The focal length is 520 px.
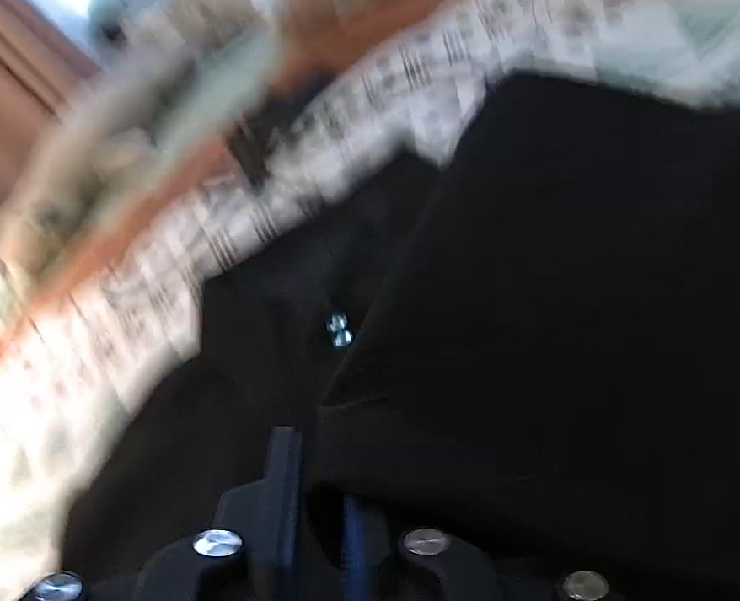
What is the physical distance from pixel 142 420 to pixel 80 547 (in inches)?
4.13

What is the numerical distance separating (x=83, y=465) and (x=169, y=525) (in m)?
0.194

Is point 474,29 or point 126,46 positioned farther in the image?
point 126,46

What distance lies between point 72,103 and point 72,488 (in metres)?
1.157

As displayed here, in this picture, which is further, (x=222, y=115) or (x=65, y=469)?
(x=222, y=115)

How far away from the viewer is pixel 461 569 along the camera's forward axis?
2.83 inches

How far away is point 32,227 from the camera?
829 millimetres

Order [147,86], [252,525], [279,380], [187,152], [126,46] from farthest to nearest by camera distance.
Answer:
[126,46] → [147,86] → [187,152] → [279,380] → [252,525]

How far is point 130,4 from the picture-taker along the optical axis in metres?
1.306

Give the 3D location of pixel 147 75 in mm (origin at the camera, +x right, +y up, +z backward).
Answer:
(-480, 504, -996)

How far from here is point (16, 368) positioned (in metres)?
0.604

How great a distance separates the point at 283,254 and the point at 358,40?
0.337m

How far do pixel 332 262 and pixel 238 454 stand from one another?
0.431 ft

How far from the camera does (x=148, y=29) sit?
115.1 cm

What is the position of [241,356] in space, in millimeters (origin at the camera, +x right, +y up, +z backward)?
(-78, -34, -307)

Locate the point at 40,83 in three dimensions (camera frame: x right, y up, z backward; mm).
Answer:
(-851, 585, -1077)

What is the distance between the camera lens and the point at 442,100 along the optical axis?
0.399 meters

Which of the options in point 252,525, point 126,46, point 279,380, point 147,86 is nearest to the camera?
point 252,525

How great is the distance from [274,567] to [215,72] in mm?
1151

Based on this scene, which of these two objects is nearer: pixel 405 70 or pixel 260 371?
pixel 260 371

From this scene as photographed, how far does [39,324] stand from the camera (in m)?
0.642

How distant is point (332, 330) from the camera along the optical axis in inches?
11.22

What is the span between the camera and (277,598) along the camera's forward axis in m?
0.069
